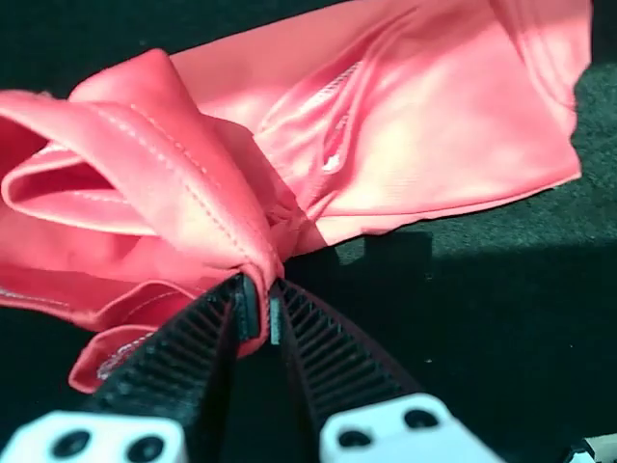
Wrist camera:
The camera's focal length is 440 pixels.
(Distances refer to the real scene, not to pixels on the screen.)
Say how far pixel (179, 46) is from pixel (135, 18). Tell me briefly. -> The distance of pixel (179, 46) from pixel (135, 18) is about 2.2 cm.
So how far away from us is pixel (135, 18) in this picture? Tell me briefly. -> By my estimate, pixel (135, 18) is 19.7 cm from the camera.
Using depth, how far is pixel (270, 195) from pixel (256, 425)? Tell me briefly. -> The distance from pixel (270, 195) to pixel (256, 425) is 15.5 cm.
